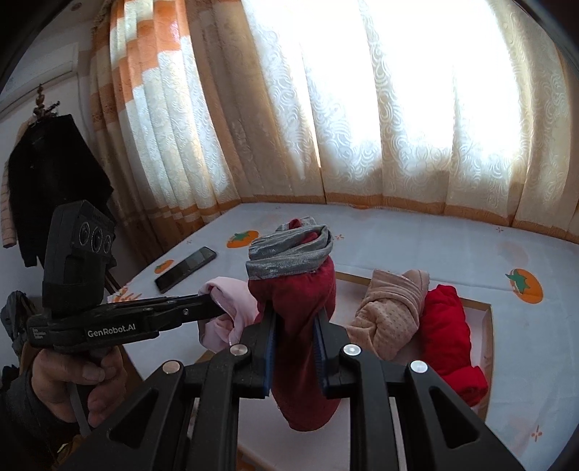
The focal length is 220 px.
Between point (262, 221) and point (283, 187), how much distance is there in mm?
130

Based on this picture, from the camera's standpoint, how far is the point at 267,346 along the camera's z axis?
3.19 inches

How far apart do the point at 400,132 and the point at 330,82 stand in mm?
179

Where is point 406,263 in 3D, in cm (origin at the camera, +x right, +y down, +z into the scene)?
(18.8, 2.3, 33.4)

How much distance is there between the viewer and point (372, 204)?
525 millimetres

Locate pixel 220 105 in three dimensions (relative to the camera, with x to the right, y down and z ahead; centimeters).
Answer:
(-20.8, -42.0, 52.6)

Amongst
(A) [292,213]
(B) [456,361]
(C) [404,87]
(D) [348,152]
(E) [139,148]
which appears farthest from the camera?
(E) [139,148]

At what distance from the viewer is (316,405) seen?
0.114 m

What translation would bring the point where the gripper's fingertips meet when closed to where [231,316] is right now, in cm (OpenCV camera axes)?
(-4.5, 1.1, 2.1)

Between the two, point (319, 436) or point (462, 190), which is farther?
point (462, 190)

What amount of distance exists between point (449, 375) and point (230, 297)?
196mm

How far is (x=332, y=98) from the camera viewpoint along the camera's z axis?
0.391 m

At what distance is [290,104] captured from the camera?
0.445m

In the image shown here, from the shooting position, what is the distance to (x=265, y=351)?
78mm

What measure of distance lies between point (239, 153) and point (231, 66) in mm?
274

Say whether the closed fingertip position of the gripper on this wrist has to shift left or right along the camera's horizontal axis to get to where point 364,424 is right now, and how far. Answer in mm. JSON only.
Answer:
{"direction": "right", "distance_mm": 18}

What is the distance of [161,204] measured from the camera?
41.94 inches

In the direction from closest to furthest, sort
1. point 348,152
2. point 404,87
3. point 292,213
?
point 404,87 < point 348,152 < point 292,213

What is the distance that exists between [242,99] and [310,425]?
0.661 metres

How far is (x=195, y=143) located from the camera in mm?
671

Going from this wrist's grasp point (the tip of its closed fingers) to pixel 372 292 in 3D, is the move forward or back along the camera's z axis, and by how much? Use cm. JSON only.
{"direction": "forward", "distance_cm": 9.9}

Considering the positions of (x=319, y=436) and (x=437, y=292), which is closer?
(x=319, y=436)

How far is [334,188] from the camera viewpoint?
0.552 m

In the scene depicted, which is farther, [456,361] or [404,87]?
[404,87]

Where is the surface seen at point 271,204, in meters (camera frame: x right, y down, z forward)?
(-0.063, -0.139, 0.682)

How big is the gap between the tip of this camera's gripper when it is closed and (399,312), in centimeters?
12.1

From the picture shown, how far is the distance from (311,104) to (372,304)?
0.441m
